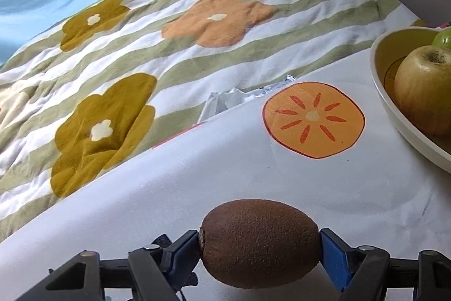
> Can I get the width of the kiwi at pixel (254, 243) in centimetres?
The width of the kiwi at pixel (254, 243) is 5.6 cm.
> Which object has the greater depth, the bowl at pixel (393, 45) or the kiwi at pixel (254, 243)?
Looking at the bowl at pixel (393, 45) and the kiwi at pixel (254, 243), the one further back is the bowl.
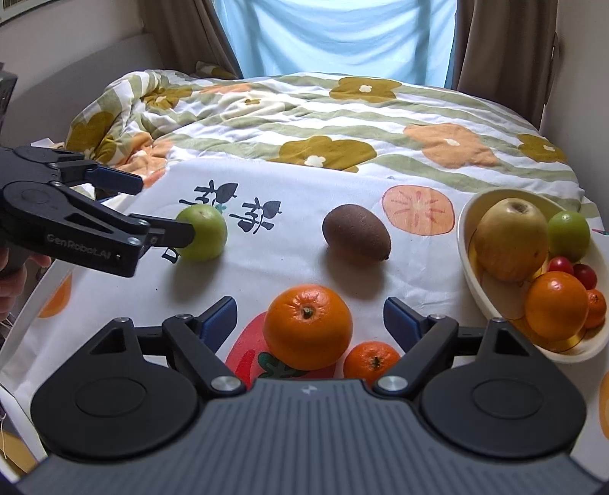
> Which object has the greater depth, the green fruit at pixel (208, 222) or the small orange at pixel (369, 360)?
Looking at the green fruit at pixel (208, 222) and the small orange at pixel (369, 360), the one further back is the green fruit.
